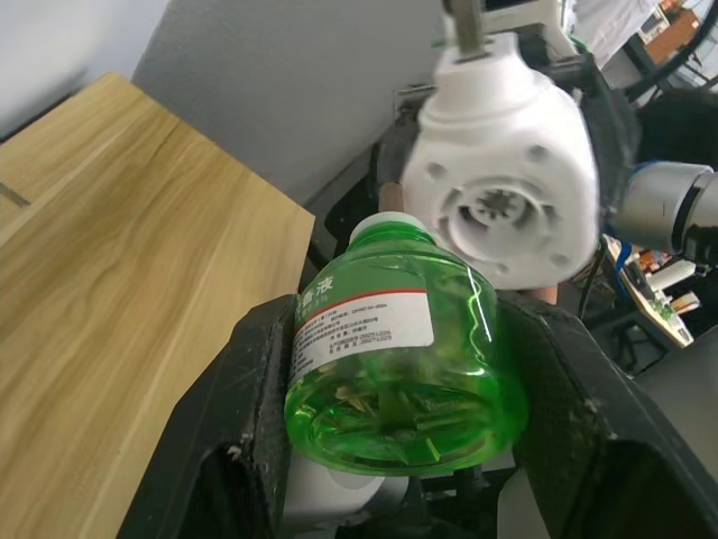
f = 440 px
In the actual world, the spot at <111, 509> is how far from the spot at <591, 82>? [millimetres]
About 354mm.

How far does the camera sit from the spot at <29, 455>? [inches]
About 10.9in.

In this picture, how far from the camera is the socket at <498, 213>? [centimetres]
About 13.0cm.

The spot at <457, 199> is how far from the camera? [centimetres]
About 12.6cm.

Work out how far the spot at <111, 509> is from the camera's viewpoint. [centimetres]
About 28.5cm.

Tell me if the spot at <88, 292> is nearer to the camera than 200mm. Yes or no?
No.

